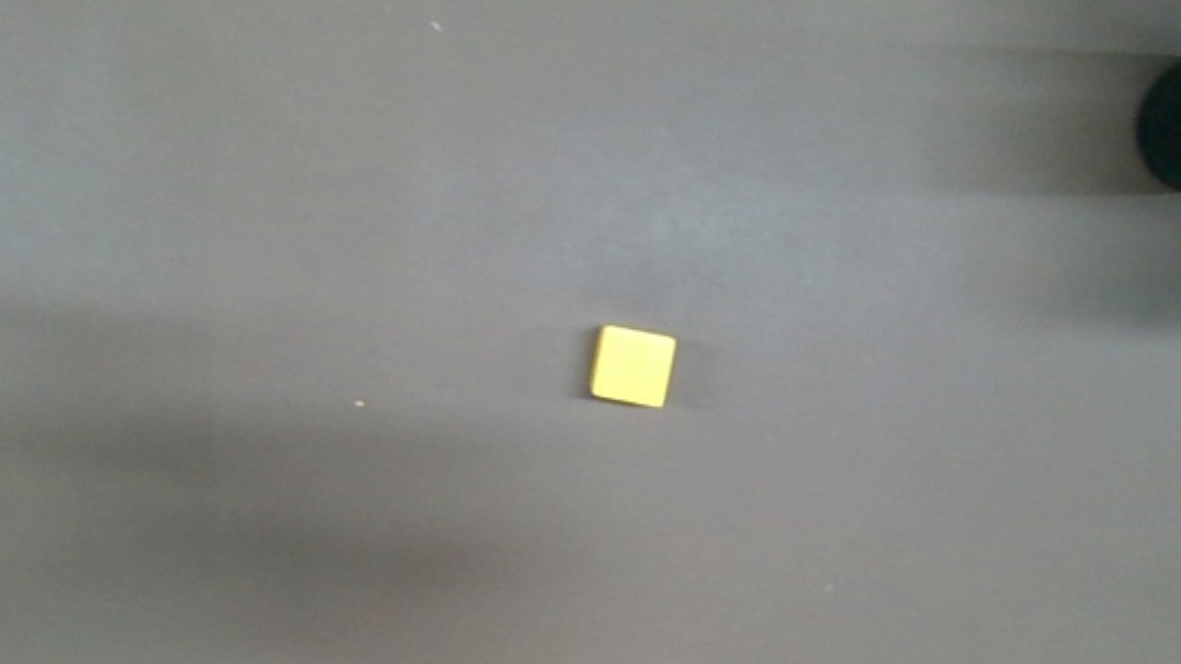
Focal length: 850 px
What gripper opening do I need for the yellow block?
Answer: about 5.1 centimeters
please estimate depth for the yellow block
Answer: about 58.6 centimeters
